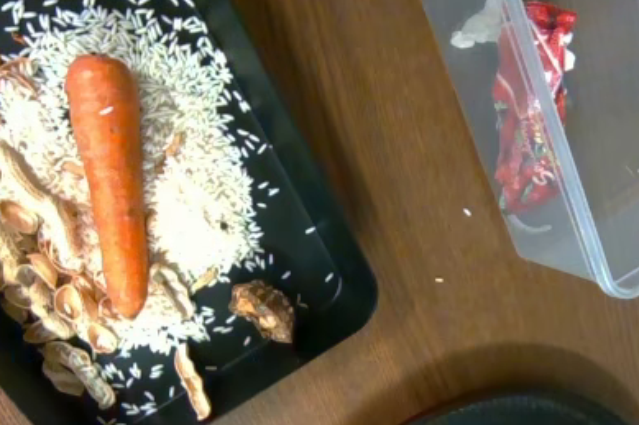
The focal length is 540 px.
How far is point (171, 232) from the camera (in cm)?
29.2
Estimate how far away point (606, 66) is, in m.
0.379
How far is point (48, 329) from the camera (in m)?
0.277
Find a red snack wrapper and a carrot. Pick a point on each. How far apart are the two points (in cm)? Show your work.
Red snack wrapper: at (524, 174), depth ≈ 31.5 cm
Carrot: at (101, 82), depth ≈ 24.9 cm
Offset across the image ≈ 22.0 cm
Depth offset = 31.5 - 24.9 = 6.6 cm
Total distance = sqrt(offset across the image^2 + depth offset^2) = sqrt(22.0^2 + 6.6^2) = 23.0 cm
